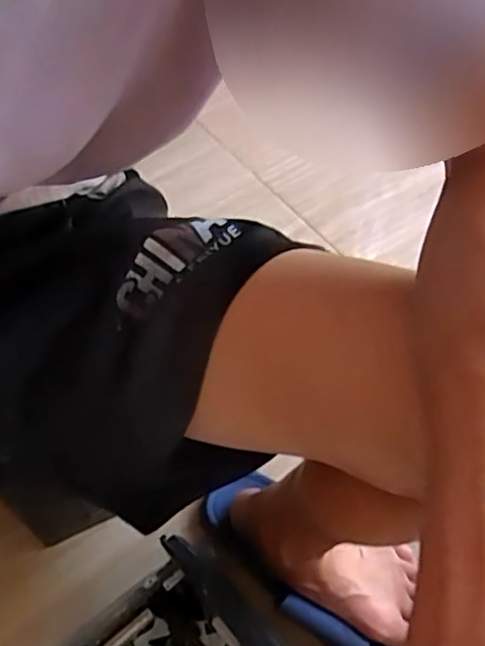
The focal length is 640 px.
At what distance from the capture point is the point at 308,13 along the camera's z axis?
40.4 cm

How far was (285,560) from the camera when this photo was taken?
571 millimetres

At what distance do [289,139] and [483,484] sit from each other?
0.28m

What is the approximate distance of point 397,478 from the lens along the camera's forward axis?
0.33 meters

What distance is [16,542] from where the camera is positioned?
0.69 m

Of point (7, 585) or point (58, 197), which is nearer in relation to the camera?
point (58, 197)

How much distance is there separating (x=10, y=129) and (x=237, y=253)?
0.15m

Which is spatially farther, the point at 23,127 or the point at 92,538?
the point at 92,538

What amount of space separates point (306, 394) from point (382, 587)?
359 millimetres

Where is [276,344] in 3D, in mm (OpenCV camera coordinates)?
(19, 12, 347)

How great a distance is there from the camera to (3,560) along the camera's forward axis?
0.67 metres

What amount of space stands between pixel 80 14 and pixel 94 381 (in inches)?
9.11

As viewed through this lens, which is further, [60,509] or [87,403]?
[60,509]

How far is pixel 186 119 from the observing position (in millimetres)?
350

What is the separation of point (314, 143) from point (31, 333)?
21.8cm

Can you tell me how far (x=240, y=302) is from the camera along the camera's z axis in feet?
1.18

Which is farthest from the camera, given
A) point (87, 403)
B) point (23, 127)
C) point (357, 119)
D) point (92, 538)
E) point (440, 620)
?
point (92, 538)

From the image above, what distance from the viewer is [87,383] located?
433mm

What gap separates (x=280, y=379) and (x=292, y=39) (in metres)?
0.21

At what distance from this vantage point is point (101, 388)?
0.43 m

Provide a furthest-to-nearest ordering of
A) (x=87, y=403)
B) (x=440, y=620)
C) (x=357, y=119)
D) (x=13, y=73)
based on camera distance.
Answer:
(x=87, y=403) → (x=357, y=119) → (x=13, y=73) → (x=440, y=620)

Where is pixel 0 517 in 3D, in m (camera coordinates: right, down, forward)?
(-0.266, 0.215, 0.694)

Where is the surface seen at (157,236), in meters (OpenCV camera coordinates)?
(-0.053, -0.054, 0.409)
